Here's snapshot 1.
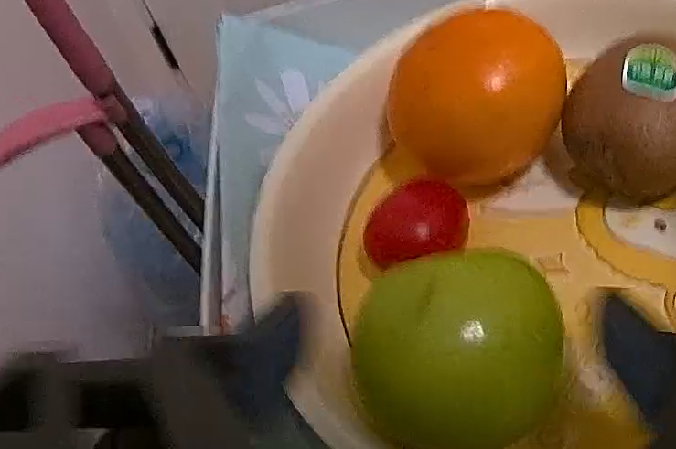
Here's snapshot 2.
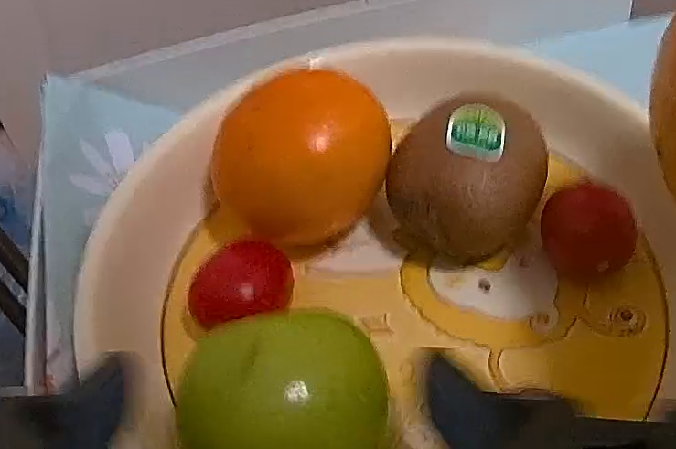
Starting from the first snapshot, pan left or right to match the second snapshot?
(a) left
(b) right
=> b
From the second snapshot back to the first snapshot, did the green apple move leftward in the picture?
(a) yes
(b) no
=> b
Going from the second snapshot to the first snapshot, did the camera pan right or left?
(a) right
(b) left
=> b
